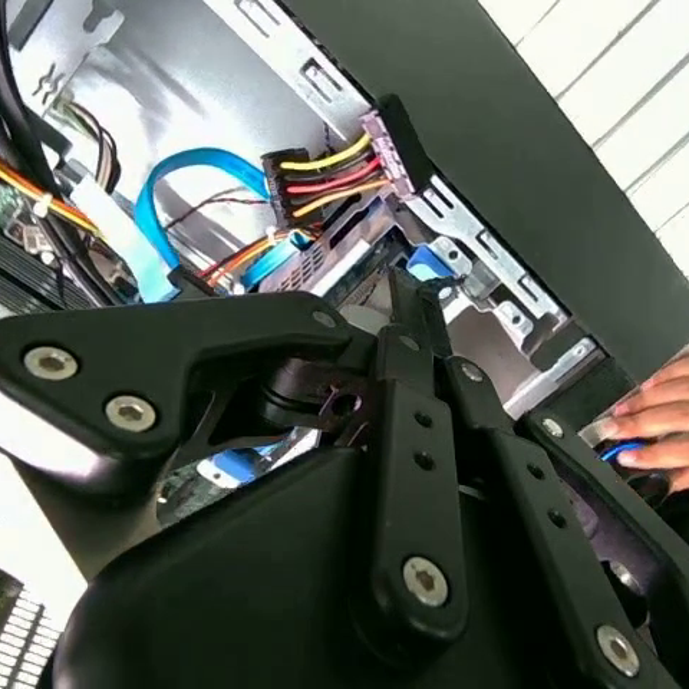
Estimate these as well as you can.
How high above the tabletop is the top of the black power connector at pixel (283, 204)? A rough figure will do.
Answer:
158 millimetres
